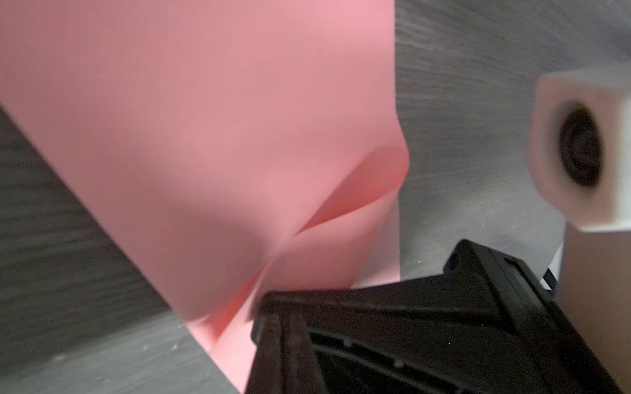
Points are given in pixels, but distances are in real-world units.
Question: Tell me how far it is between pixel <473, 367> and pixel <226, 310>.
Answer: about 2.8 inches

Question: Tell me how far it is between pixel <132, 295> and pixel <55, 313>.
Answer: about 0.7 inches

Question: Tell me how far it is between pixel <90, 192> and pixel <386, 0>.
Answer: about 3.7 inches

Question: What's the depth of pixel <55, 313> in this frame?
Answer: about 2.8 inches

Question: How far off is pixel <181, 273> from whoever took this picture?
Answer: about 3.4 inches

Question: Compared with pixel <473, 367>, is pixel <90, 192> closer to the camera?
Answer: yes

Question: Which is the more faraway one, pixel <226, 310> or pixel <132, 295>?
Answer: pixel <226, 310>

